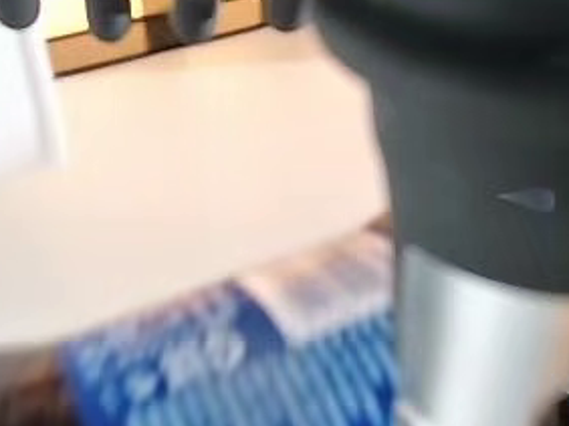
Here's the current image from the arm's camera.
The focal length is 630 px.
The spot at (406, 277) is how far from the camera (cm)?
Its depth is about 7.9 centimeters.
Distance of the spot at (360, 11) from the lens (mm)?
Maybe 64 millimeters.
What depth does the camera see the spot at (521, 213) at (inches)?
About 2.6 inches.
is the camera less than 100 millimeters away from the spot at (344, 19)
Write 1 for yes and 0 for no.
1
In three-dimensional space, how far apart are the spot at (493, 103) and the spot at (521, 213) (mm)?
My estimate is 12 millimeters.
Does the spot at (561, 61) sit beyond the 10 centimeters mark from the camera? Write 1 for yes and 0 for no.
0
